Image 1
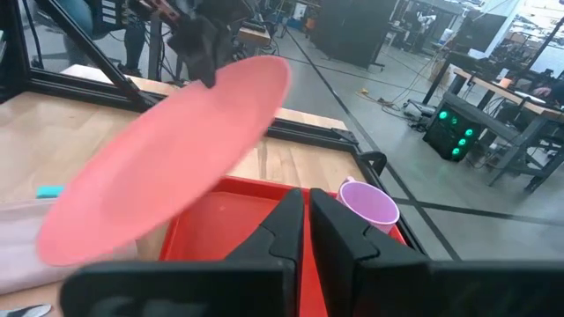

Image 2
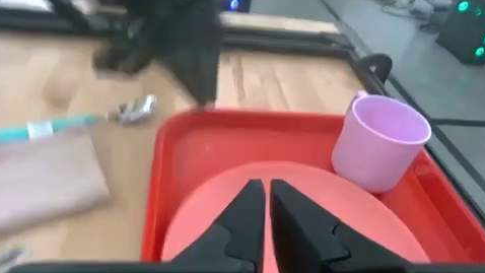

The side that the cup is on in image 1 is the right.
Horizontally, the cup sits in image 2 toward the right.
